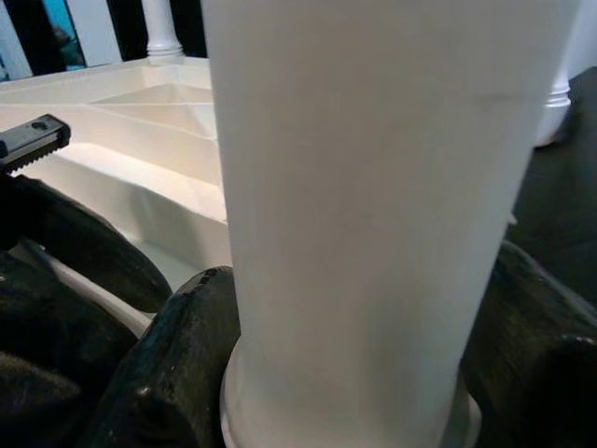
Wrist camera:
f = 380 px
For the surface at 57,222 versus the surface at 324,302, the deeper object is the surface at 57,222.
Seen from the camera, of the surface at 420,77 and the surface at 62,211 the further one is the surface at 62,211.
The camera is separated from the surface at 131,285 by 15.0 cm.
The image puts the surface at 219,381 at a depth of 6.3 cm.
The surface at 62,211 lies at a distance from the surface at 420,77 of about 15.0 cm.
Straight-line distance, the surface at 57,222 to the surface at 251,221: 12.9 cm.
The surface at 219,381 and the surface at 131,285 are 10.3 cm apart.
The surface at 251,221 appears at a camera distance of 5.5 cm.
